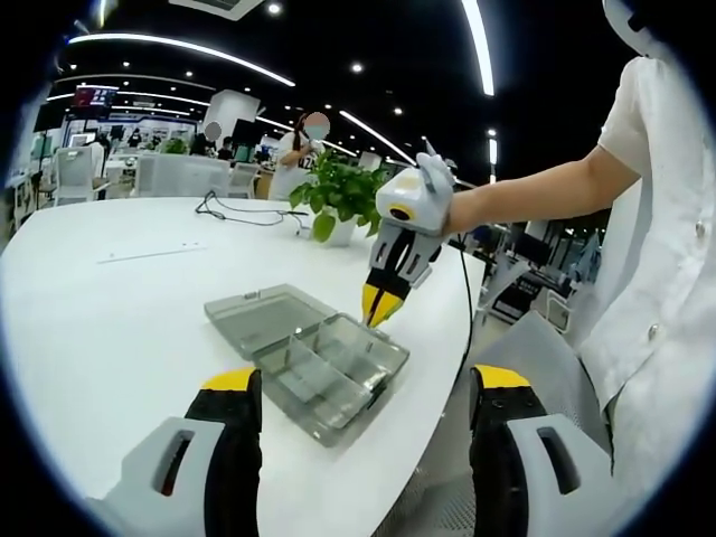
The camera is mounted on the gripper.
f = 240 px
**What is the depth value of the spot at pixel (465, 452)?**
7.5 inches.

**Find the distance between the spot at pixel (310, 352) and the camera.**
9.2 inches.

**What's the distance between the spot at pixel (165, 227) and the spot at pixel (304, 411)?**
24.9 inches.

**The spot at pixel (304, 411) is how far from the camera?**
6.7 inches.

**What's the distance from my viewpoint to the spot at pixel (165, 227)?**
18.7 inches.

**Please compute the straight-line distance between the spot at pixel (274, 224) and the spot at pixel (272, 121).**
223.4 inches.

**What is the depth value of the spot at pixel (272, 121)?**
189.5 inches.

